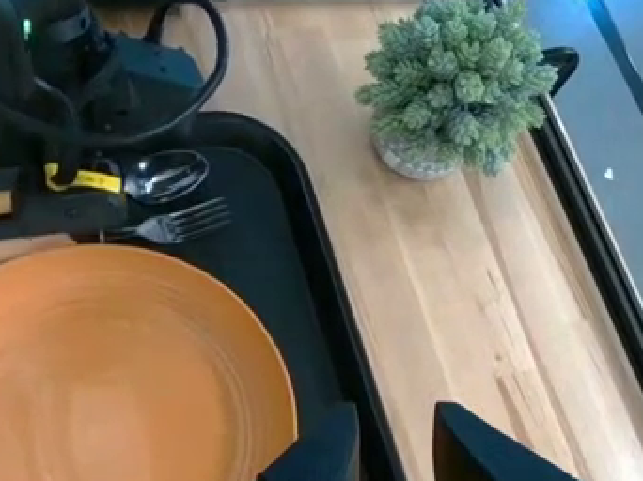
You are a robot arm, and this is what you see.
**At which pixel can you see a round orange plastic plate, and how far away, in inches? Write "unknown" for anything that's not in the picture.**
(x=70, y=406), 15.8 inches

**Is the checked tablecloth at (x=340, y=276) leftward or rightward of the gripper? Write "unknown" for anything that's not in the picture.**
unknown

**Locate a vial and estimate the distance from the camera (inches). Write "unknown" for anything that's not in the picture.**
unknown

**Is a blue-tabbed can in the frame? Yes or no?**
no

